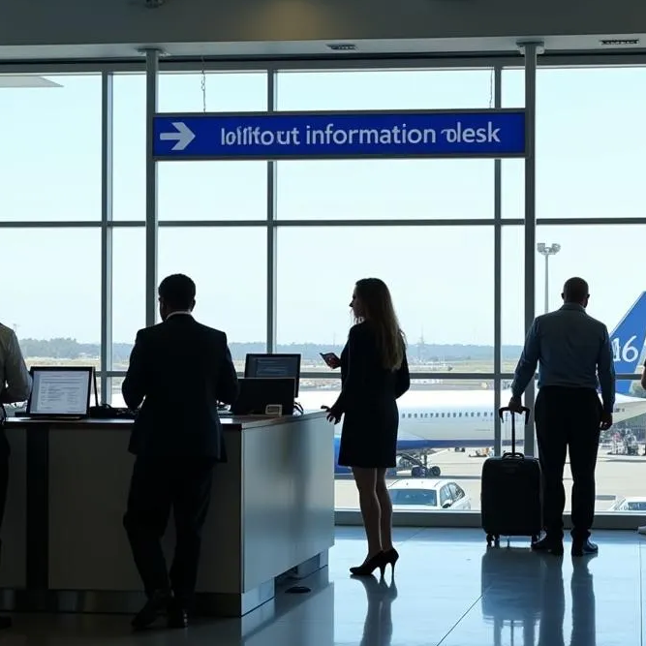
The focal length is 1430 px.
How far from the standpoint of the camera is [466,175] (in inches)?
431

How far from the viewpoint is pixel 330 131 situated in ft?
33.0

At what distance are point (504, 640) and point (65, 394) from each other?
2.46 m

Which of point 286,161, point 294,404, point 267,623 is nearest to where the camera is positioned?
point 267,623

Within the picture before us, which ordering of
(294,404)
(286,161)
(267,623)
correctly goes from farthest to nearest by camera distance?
(286,161), (294,404), (267,623)

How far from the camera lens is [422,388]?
11076 millimetres

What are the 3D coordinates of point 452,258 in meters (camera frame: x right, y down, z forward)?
(0.99, -0.50, 10.97)

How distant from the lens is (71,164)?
445 inches

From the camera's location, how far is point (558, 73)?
10947mm

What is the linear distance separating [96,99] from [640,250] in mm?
4375

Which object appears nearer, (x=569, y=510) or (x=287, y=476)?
(x=287, y=476)

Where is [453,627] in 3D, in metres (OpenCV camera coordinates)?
(0.58, 1.36, 6.39)

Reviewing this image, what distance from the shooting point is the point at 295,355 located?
7837 millimetres

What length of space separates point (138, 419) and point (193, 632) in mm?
967

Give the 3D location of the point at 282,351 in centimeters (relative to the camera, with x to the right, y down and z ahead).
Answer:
(-32, 22, 1117)

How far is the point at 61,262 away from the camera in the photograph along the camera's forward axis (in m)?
11.3

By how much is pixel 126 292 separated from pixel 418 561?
373 cm

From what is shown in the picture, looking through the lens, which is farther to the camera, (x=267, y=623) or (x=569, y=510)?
(x=569, y=510)

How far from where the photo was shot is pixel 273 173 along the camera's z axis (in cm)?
1104

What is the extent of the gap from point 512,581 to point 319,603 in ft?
4.31

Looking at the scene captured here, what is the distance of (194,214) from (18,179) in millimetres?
1483

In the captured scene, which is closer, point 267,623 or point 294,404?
point 267,623

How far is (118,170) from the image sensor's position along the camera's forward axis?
1123cm
